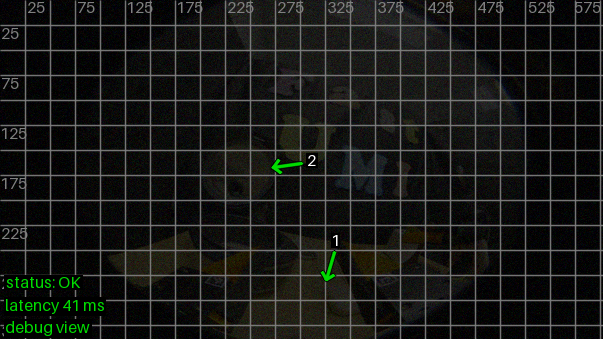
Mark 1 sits 36cm from the camera.
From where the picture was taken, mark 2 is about 44cm away.
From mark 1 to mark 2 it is 45cm.
